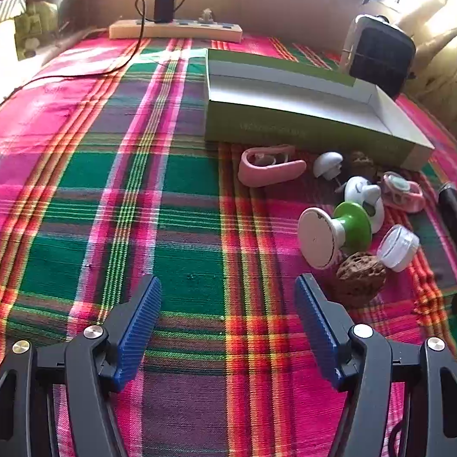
Between the white cap at <398, 245> and the pink clip at <262, 166>, the distance is 10.5 centimeters.
Between the white cap at <398, 245> and the pink clip at <262, 166>, the one that lies farther from the camera is the pink clip.
The width across the pink clip at <262, 166> works out to 2.7 centimeters.
